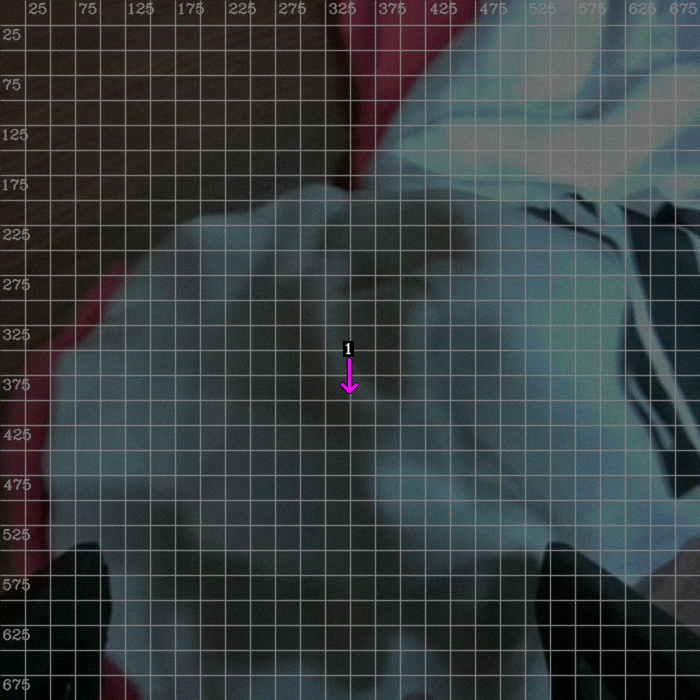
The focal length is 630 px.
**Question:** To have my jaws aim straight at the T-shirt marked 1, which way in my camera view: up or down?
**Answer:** up

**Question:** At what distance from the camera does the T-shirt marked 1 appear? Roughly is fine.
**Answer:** about 4 inches

